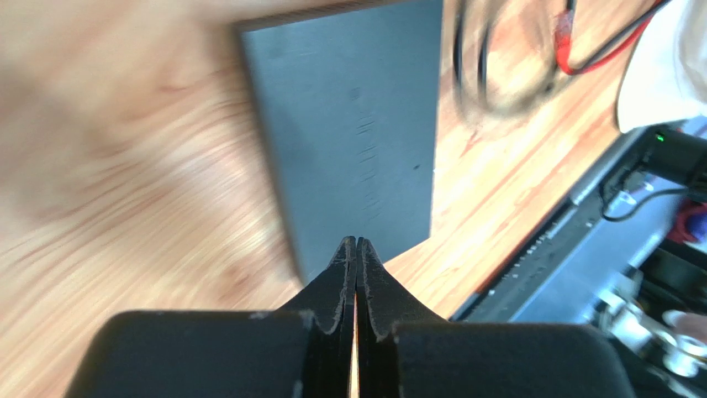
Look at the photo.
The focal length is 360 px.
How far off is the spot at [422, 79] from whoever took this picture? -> 18.7 centimeters
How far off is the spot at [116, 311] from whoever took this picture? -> 18.2 centimeters
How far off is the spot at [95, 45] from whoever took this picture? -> 12.8 centimeters
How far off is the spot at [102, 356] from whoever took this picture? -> 3.0 centimeters
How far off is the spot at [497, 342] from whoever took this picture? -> 3.1 centimeters
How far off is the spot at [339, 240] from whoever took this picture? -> 21.2 centimeters
